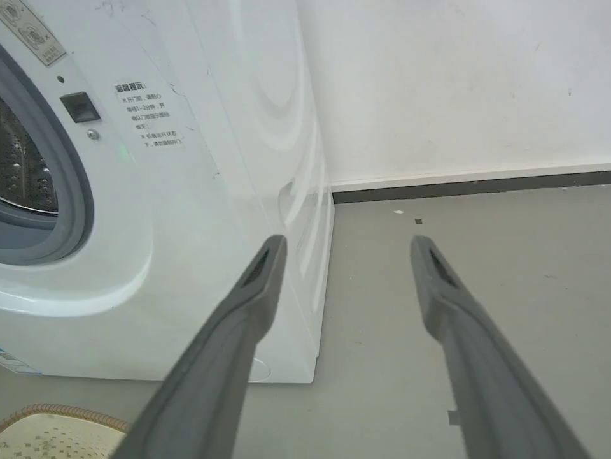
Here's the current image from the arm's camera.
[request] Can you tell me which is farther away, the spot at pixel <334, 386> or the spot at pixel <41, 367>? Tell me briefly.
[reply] The spot at pixel <41, 367> is more distant.
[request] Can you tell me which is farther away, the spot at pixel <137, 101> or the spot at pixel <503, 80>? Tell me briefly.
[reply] The spot at pixel <503, 80> is more distant.
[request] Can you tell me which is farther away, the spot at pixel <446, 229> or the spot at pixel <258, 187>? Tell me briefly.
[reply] The spot at pixel <446, 229> is more distant.
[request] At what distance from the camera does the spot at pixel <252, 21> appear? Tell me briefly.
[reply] Close to 35.3 cm.
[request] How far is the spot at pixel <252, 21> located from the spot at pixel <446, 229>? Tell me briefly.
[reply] My estimate is 60.6 cm.
